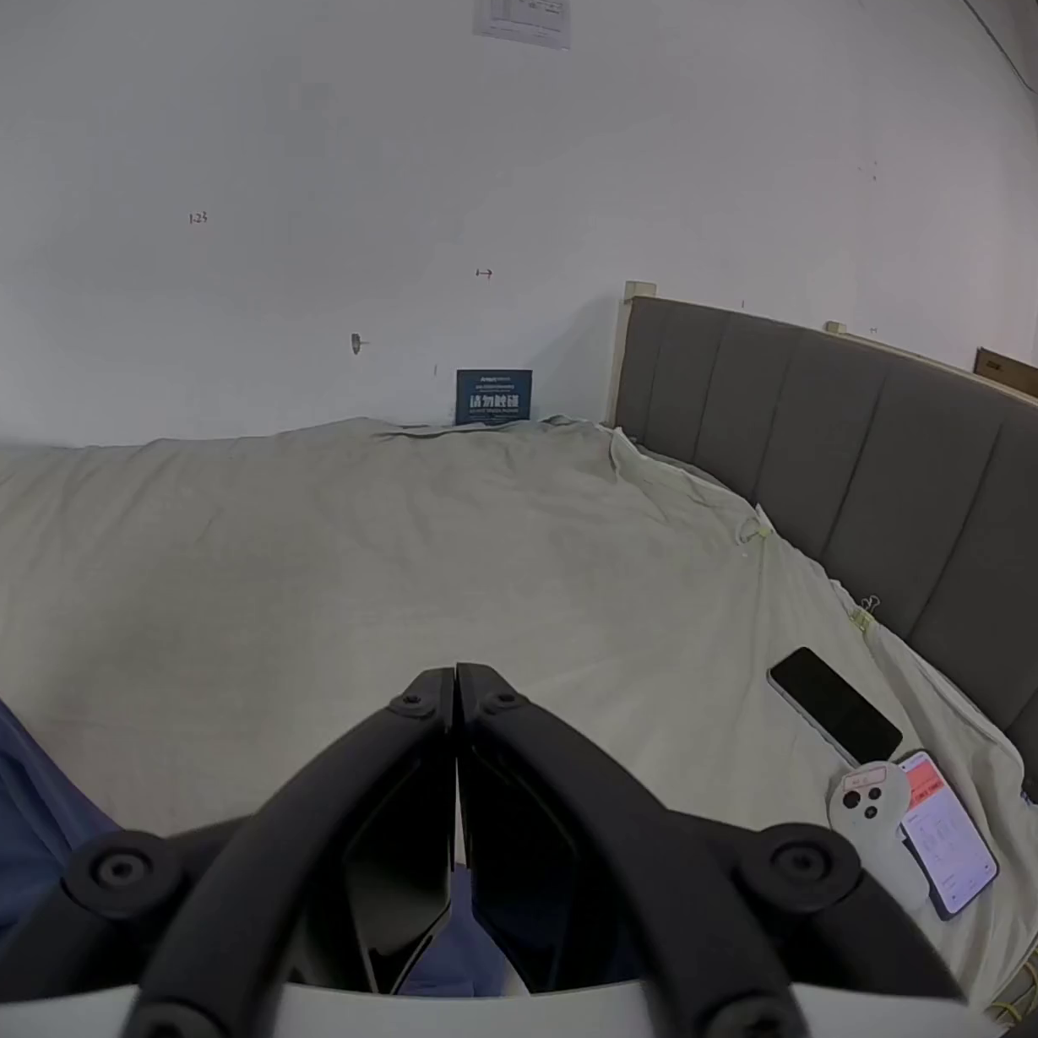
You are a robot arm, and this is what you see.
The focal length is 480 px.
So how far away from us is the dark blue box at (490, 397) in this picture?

Judging by eye, the dark blue box at (490, 397) is 110.4 centimeters from the camera.

